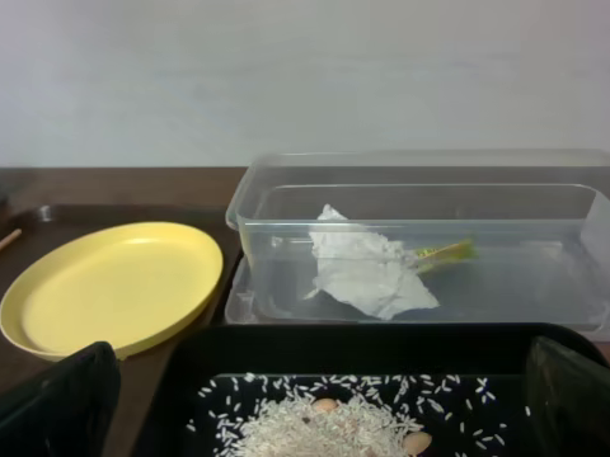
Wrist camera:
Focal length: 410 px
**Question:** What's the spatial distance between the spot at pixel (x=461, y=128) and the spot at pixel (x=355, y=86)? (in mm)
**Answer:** Straight line: 156 millimeters.

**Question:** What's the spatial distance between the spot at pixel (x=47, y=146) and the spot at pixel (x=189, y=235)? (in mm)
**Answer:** Straight line: 383 millimeters.

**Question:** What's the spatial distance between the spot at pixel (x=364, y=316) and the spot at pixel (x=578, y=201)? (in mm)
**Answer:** Straight line: 227 millimeters.

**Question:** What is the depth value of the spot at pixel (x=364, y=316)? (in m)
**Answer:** It's 0.322 meters away.

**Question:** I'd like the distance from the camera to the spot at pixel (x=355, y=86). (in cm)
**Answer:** Roughly 54.7 centimeters from the viewpoint.

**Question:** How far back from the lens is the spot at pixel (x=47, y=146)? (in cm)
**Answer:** About 64.5 centimeters from the camera.

